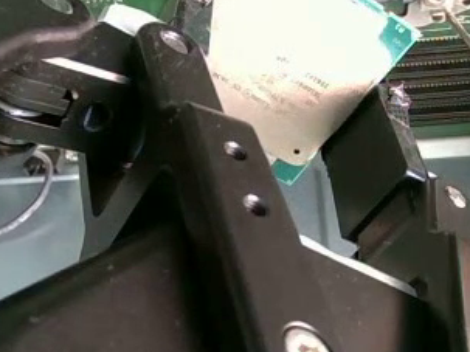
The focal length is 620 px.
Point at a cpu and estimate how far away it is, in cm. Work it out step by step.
Position in the image: (293, 56)
Endpoints: (211, 11), (354, 108)
Apparent span = sqrt((354 - 211)^2 + (108 - 11)^2) = 173 px
True span ≈ 4.2 cm
Depth = focal length * true span / apparent span = 620 * 4.2 / 173 = 15.1 cm
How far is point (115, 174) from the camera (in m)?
0.12
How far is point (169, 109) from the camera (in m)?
0.10
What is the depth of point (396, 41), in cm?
14.6
